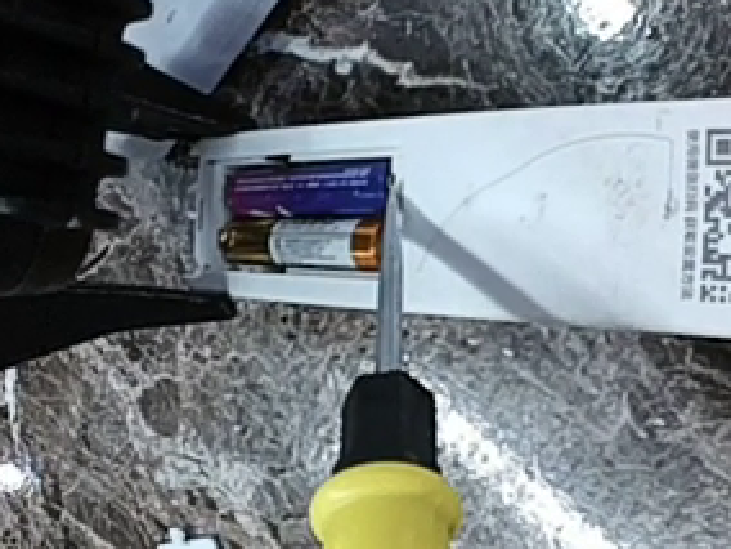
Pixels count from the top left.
Seen from the camera, the point at (x=425, y=395) lies at a depth of 0.118 m.
Judging by eye, the point at (x=655, y=532) is 0.149 m from the camera.
The point at (x=202, y=315) is at a depth of 0.180 m.
Between the point at (x=474, y=39) and the point at (x=384, y=393), the one lying at greater depth is the point at (x=474, y=39).
Judging by eye, the point at (x=369, y=199) is 0.163 m from the camera.
In camera coordinates, the point at (x=250, y=199) has a depth of 0.182 m.
The real-world distance between the point at (x=250, y=199) and the point at (x=655, y=532) is approximately 0.104 m.
From the point at (x=384, y=393) to the point at (x=202, y=315) it is 0.075 m.
